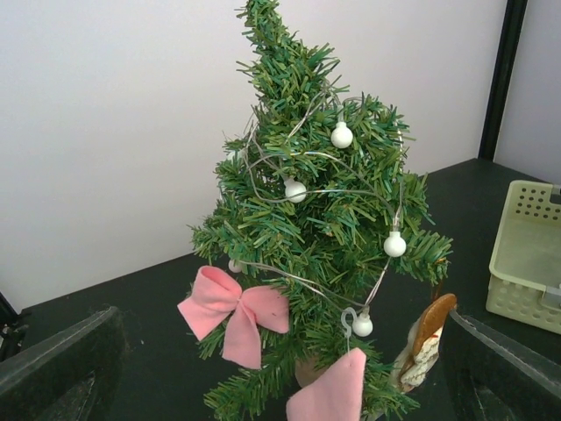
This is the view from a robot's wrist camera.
### Of the two ends of the x-interval covering the white bead at (342, 136) and the pink felt bow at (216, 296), which, left or right, is set by the pink felt bow?
left

### If a robot misplaced the white bead at (342, 136) onto the pink felt bow's location, which direction in the image fixes it, right or left?
right

### Which of the white bead at (342, 136) or the pink felt bow leaves more empty space between itself and the top of the image?
the pink felt bow

